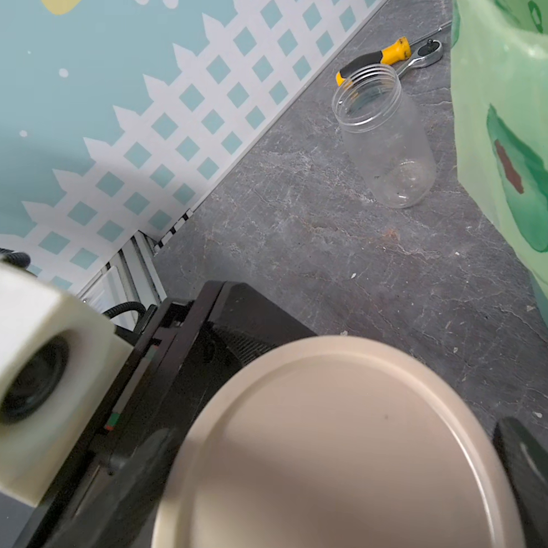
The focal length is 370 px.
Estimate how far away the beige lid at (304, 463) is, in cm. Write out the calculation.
Actual span ≈ 6.9 cm
Opposite edges: (174, 463), (500, 463)
Span in the image = 500 - 174 = 326 px
Distance from the camera = focal length × actual span / span in the image = 370 × 6.9 / 326 = 7.8 cm
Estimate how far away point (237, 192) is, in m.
0.569
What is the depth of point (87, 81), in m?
0.508
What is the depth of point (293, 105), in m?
0.621
